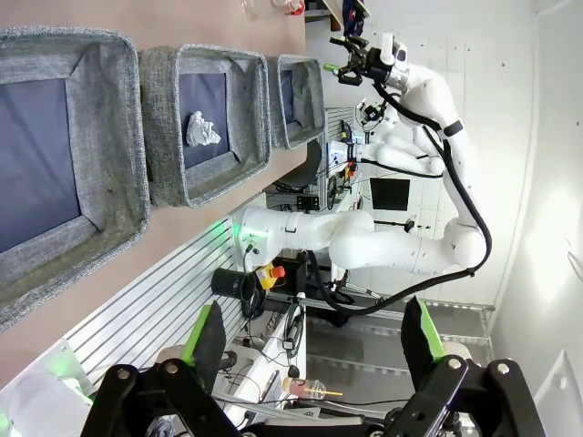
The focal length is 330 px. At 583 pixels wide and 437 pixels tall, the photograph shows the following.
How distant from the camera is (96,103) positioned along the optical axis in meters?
0.311

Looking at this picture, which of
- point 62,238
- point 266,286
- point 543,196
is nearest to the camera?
point 62,238

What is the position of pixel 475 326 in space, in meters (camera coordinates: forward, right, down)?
(3.590, 2.261, 1.298)

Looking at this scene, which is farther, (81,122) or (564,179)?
(564,179)

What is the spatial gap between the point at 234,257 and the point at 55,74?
2.628 feet

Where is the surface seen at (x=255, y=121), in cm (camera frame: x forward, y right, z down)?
(62.9, -7.8, -20.1)

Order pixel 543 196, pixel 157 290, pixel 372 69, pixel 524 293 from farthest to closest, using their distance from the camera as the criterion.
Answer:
pixel 524 293 → pixel 543 196 → pixel 372 69 → pixel 157 290

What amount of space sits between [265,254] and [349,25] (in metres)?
2.078

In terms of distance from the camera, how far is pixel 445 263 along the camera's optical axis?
813mm

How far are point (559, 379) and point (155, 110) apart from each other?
303.6 centimetres

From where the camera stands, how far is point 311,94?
0.902 m

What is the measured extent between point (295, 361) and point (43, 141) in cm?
132.3

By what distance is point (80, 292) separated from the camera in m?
0.339

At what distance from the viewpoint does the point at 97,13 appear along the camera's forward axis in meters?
0.292

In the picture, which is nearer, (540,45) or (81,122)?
(81,122)

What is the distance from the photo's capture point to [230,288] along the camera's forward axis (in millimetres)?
907

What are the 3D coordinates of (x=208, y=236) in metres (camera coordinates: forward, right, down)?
(0.866, -0.233, 0.035)

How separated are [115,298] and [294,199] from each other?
168.1cm

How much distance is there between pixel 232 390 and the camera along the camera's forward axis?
3.000 feet

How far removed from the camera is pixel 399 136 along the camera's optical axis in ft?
6.635

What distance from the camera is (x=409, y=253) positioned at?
33.05 inches

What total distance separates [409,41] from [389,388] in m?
3.610

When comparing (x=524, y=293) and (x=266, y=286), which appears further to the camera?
(x=524, y=293)
